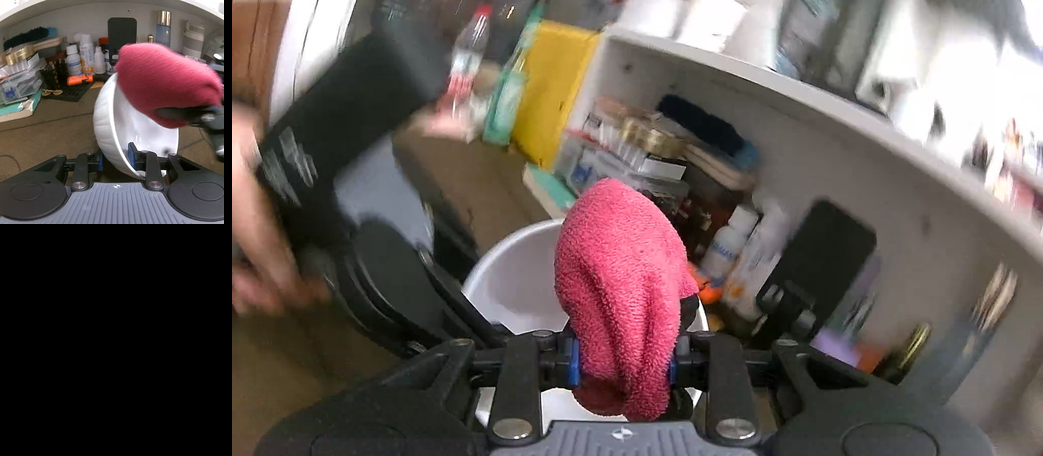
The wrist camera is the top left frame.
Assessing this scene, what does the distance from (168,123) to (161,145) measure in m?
0.06

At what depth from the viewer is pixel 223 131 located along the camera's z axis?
2.46 inches

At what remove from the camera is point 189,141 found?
0.588ft

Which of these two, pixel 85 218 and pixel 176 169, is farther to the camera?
pixel 176 169

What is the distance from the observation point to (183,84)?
0.07 meters

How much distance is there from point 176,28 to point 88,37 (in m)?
0.32

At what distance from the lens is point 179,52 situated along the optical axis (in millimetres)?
405

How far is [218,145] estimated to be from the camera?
62 millimetres

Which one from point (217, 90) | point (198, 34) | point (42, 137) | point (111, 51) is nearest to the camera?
point (217, 90)

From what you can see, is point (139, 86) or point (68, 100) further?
point (68, 100)

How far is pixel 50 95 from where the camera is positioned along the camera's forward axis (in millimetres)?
281

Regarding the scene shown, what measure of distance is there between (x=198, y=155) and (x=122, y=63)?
175 mm

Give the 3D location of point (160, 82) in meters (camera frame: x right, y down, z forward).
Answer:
(0.031, -0.019, 0.076)

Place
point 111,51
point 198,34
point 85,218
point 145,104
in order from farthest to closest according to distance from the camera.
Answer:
point 198,34 > point 111,51 > point 145,104 > point 85,218

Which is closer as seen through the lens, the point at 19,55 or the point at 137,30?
the point at 19,55

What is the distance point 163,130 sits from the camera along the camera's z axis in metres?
0.16

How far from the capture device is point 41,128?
212mm

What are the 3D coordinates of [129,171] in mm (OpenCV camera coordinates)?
(13, 47, 93)

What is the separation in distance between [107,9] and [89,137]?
0.37 m

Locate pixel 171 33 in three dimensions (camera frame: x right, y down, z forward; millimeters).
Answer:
(210, -288, 363)

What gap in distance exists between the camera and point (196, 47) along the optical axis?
339 millimetres

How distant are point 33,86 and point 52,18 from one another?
0.761ft
